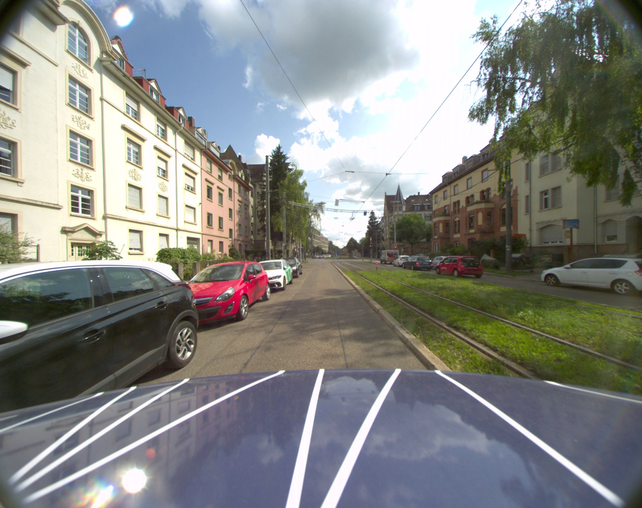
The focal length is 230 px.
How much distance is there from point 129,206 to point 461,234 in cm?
4363

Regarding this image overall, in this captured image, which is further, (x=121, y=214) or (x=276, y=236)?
(x=276, y=236)

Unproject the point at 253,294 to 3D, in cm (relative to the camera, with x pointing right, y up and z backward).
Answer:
(-201, -110, -657)

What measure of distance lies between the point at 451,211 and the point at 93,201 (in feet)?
153

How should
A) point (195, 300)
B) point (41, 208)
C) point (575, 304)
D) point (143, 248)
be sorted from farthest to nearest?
1. point (143, 248)
2. point (41, 208)
3. point (575, 304)
4. point (195, 300)

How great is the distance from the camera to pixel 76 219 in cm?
1252

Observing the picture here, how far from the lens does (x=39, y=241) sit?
35.5ft

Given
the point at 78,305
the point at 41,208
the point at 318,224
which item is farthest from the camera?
the point at 318,224

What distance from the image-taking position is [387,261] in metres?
35.9

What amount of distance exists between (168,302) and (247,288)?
2.94 metres

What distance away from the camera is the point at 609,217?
18213 mm

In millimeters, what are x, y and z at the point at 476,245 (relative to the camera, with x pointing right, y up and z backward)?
(17429, 1268, -25476)

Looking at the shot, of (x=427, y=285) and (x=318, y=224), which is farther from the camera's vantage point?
(x=318, y=224)

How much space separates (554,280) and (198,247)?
28666 mm

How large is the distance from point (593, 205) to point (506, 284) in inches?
617

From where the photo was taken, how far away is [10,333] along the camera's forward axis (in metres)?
2.24

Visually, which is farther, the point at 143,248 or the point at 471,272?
the point at 143,248

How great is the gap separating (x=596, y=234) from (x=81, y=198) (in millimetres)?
37687

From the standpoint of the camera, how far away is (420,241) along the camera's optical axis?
74.9 meters

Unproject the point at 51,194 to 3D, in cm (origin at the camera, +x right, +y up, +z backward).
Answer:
(-1362, 310, -1134)

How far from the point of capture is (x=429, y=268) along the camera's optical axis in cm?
2124

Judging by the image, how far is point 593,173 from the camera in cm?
1089

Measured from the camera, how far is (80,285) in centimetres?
217
